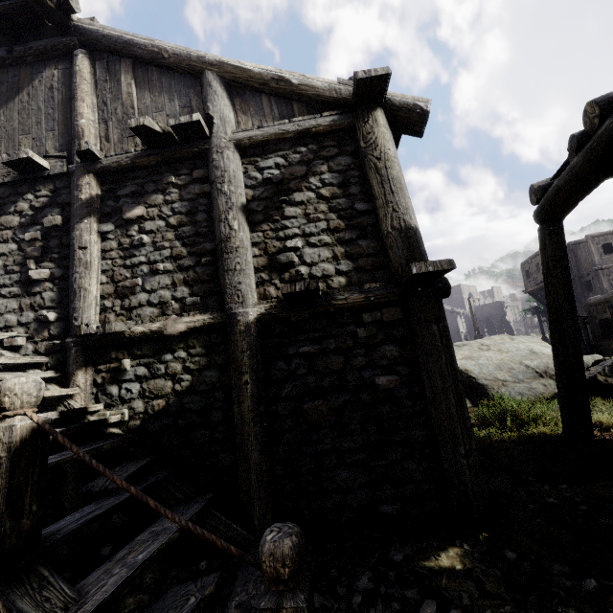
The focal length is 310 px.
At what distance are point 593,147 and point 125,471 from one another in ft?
24.0

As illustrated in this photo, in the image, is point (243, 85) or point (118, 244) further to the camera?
point (243, 85)

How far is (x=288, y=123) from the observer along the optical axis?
4.91 m

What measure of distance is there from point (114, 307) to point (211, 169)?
2592 mm

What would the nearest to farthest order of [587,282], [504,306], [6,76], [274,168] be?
[274,168] < [6,76] < [587,282] < [504,306]

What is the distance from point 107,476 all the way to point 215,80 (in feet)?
19.1

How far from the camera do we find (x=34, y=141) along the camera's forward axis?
5.37 metres

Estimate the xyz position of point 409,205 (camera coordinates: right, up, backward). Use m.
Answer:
(1.45, 1.42, -4.31)

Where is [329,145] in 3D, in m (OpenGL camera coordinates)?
(0.35, 2.54, -4.83)

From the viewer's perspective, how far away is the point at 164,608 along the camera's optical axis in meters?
2.43

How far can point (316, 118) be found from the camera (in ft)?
16.0

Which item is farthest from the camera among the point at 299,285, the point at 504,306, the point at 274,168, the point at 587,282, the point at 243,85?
the point at 504,306

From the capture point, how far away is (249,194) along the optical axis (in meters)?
4.76

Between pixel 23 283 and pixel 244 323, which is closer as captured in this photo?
pixel 244 323

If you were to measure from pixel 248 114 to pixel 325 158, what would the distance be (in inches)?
62.2

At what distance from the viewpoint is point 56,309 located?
185 inches

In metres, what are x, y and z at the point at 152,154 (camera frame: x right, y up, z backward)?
(-2.48, 2.45, -4.95)

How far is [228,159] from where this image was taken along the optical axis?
477 cm

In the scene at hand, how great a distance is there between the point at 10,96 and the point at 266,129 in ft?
16.2

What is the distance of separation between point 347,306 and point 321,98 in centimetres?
343

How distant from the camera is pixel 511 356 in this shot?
11516 mm

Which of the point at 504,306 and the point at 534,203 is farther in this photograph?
the point at 504,306

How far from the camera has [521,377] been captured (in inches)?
412
